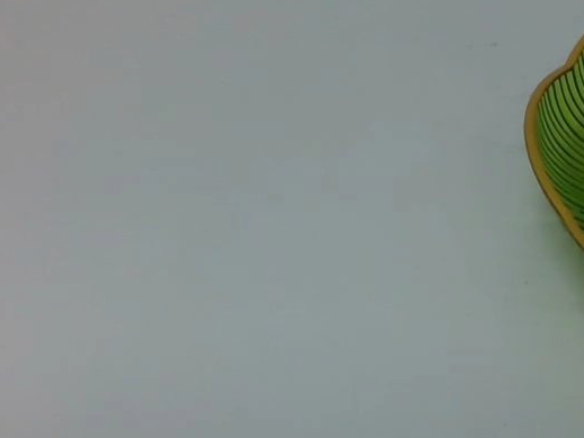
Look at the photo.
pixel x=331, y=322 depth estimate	35.3cm
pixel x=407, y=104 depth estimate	45.8cm
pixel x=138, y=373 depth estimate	33.9cm
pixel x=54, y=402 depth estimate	33.1cm
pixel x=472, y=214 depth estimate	39.6cm
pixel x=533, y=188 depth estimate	40.6cm
